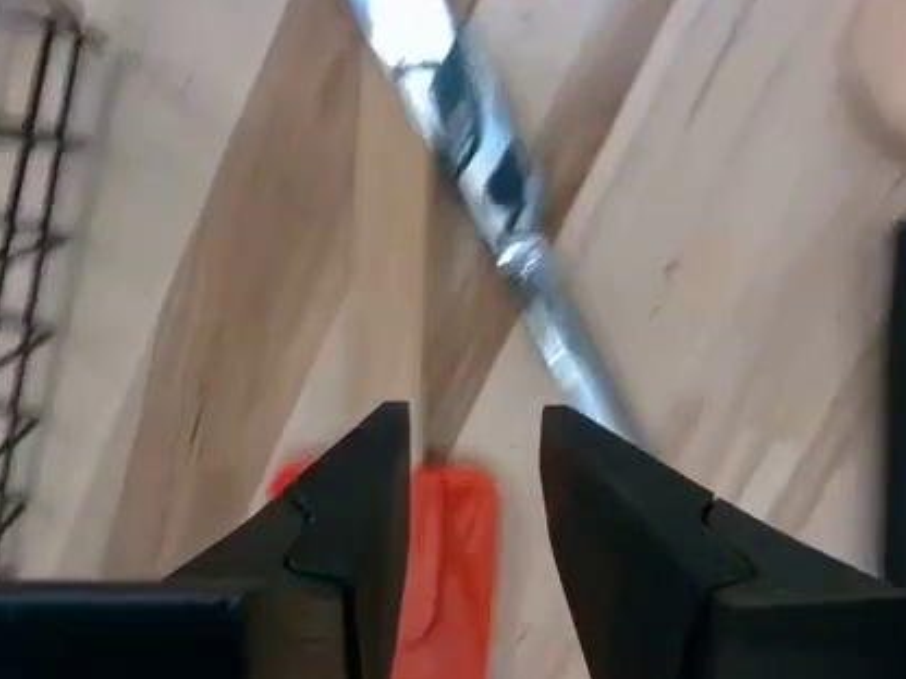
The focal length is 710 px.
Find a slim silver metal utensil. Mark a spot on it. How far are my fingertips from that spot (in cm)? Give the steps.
Where the fingertips would meet: at (475, 447), depth: about 11.0 cm
Slim silver metal utensil: at (417, 38), depth: about 17.5 cm
Ahead = object depth - fingertip depth = 17.5 - 11.0 = 6.5 cm
Right of the fingertips: about -0.8 cm
Down from the fingertips: about -9.0 cm
Total distance = sqrt(ahead^2 + right^2 + down^2) = sqrt(6.5^2 + (-0.8)^2 + (-9.0)^2) = 11.1 cm
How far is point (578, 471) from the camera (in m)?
0.084
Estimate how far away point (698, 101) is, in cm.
18.3
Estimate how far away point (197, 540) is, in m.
0.207
